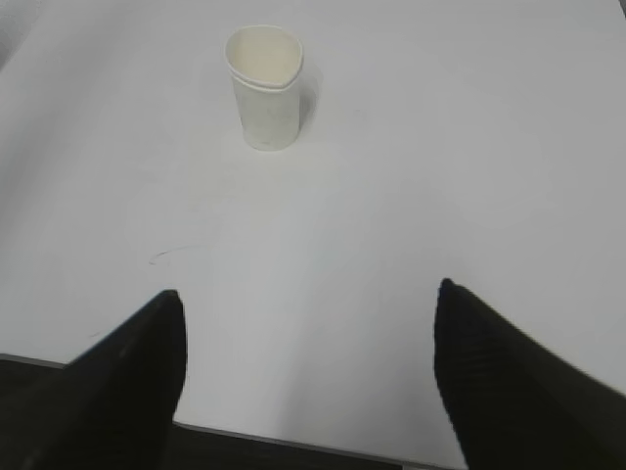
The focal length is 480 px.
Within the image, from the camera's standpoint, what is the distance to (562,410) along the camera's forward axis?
72mm

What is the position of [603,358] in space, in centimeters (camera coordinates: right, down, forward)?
(20.4, 10.0, 34.2)

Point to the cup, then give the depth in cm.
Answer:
(265,88), 38.1 cm

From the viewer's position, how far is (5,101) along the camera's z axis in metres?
0.486

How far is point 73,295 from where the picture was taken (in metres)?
0.366

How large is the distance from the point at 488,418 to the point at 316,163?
14.34 inches

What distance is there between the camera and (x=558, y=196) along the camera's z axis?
0.424 meters

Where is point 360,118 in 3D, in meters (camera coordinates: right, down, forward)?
(0.045, -0.098, 0.478)

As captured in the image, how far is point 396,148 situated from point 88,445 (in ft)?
1.348

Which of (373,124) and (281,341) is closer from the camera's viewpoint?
(281,341)

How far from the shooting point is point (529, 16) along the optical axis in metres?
0.578

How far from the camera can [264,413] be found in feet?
1.047

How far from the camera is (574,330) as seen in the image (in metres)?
0.354

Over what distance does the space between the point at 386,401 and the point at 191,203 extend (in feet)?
0.743

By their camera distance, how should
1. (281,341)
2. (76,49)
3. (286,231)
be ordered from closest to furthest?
(281,341) → (286,231) → (76,49)

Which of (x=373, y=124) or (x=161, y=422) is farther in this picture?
(x=373, y=124)

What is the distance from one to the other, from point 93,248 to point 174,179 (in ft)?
0.292

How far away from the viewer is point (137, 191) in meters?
0.423
